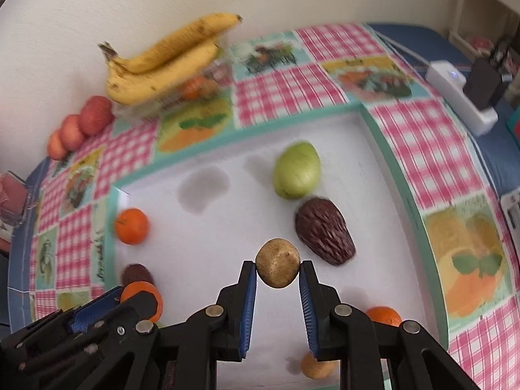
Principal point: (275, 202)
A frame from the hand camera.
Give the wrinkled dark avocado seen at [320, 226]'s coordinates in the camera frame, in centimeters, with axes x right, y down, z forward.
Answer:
(3.2, 1.2, 15.8)
